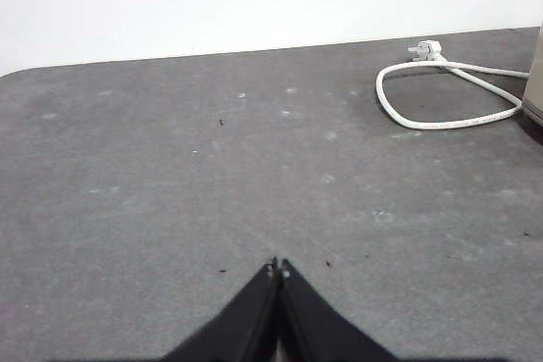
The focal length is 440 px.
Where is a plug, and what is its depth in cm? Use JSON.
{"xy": [428, 50], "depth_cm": 63.3}
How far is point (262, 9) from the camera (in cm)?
72.2
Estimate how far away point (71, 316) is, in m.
0.282
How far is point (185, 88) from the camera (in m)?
0.610
